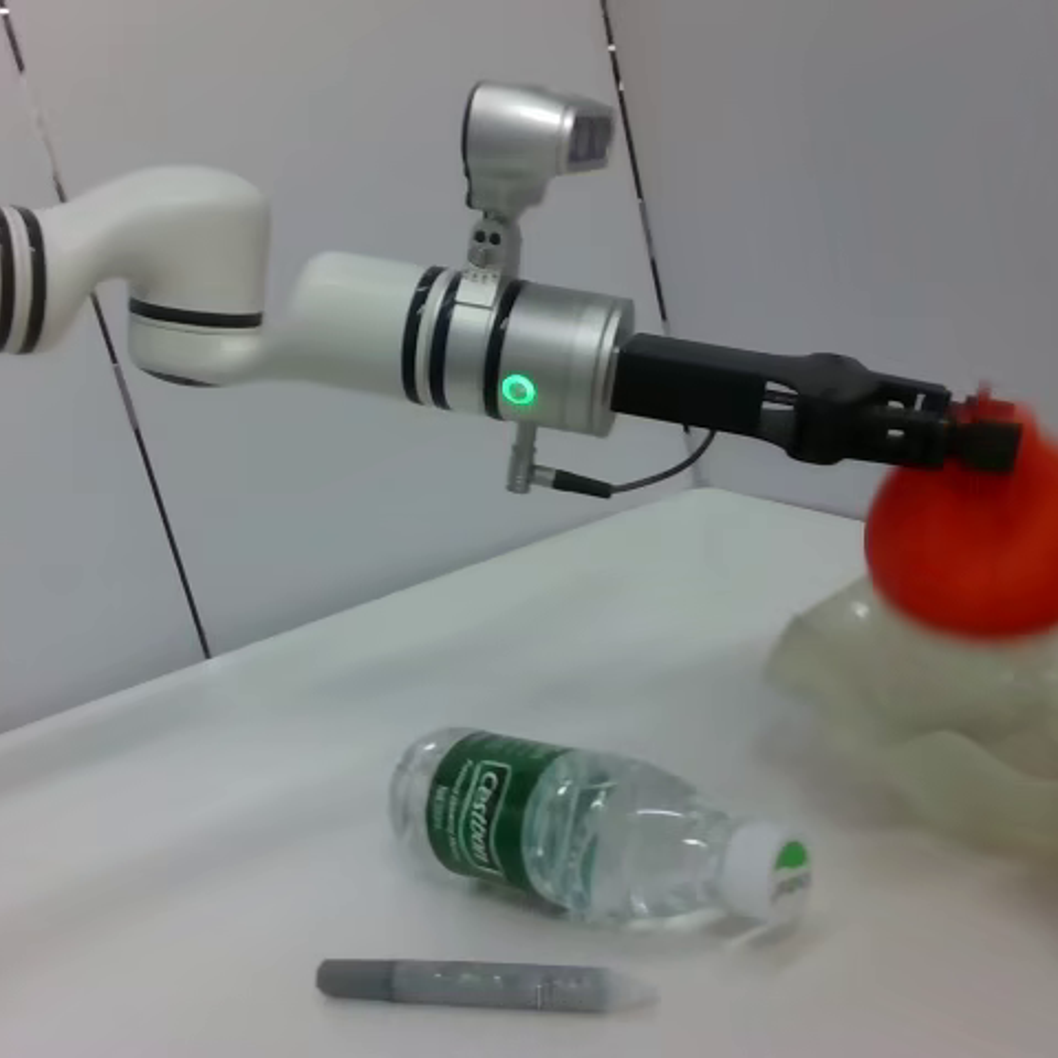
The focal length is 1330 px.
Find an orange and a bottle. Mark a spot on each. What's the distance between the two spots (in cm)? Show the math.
Orange: at (984, 532), depth ~ 47.4 cm
Bottle: at (594, 827), depth ~ 48.4 cm
Difference in the image plane ~ 17.3 cm
Depth difference = 48.4 - 47.4 = 1.0 cm
Distance = sqrt(difference in the image plane**2 + depth difference**2) = sqrt(17.3**2 + 1.0**2) = 17.3 cm
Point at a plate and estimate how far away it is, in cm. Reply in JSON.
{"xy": [924, 691], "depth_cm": 59.5}
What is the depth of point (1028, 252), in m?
0.683
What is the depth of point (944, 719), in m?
0.586
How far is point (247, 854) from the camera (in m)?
0.632
